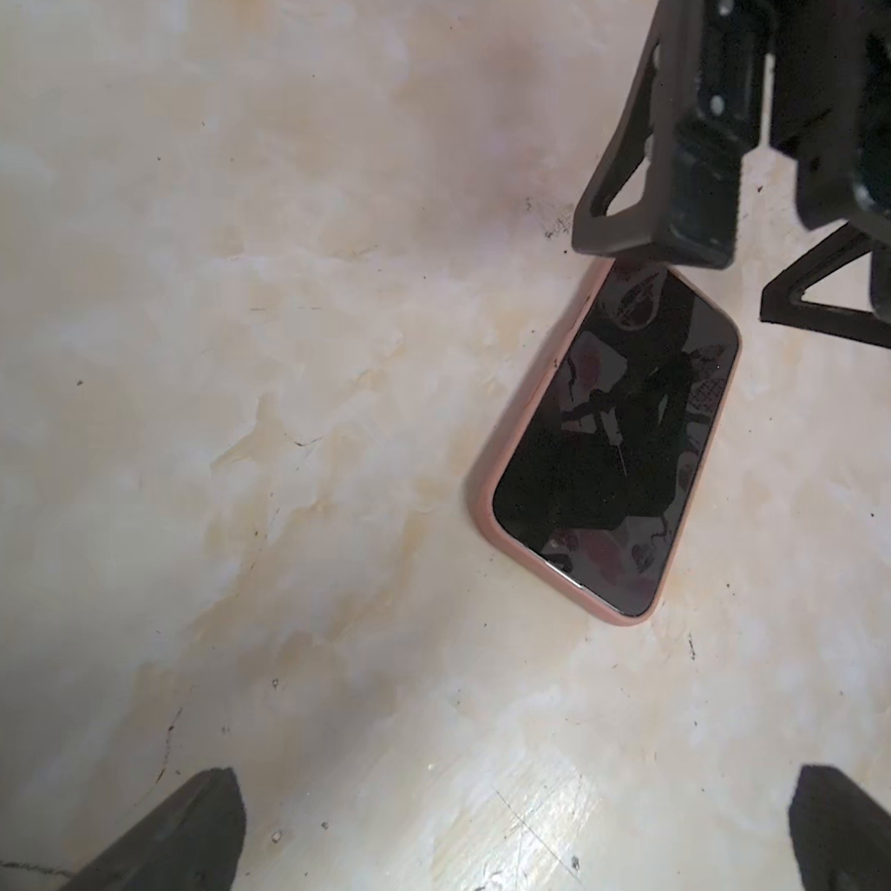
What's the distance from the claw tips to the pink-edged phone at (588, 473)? about 13.4cm
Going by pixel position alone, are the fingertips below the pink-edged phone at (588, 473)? yes
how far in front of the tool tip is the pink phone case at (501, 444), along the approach about 13.7cm
